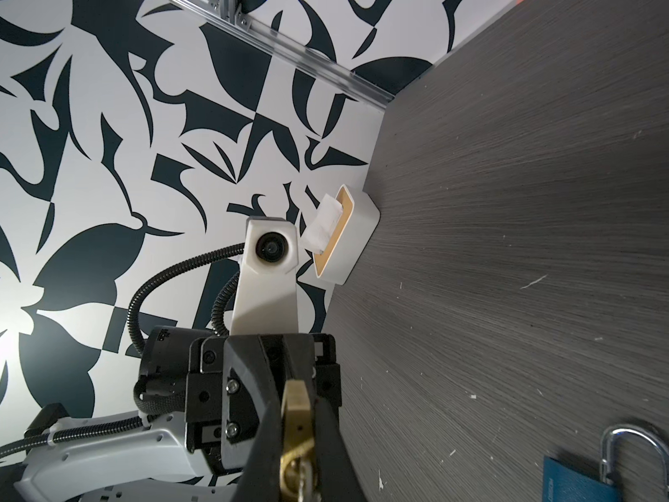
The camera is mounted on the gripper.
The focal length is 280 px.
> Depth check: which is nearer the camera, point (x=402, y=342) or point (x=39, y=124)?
point (x=402, y=342)
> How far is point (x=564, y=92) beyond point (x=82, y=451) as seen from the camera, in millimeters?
around 70 mm
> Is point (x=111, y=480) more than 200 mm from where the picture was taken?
yes
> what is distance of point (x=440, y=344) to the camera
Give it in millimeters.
around 348 mm
